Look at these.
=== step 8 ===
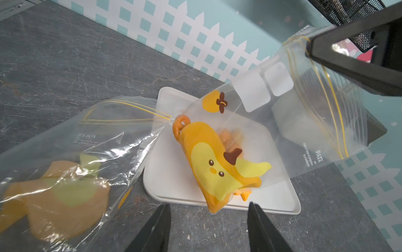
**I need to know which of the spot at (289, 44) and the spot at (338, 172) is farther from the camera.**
I think the spot at (338, 172).

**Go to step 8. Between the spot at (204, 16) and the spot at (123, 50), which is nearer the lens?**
The spot at (123, 50) is the nearer one.

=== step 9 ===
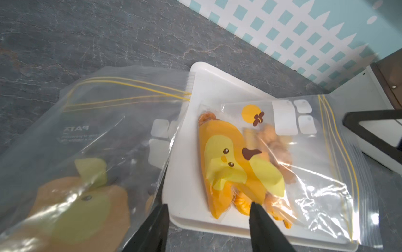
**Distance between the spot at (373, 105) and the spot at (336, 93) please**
Around 5.0 in.

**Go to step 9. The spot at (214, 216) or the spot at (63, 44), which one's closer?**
Should be the spot at (214, 216).

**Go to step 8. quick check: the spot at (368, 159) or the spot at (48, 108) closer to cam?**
Going with the spot at (48, 108).

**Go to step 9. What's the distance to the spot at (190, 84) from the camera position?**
The depth is 11.6 in.

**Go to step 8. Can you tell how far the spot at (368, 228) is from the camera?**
That's 19.7 in.

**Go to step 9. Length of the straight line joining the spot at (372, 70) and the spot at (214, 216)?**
Close to 22.1 in.

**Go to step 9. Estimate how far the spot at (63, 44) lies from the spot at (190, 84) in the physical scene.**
Straight line: 7.4 in.

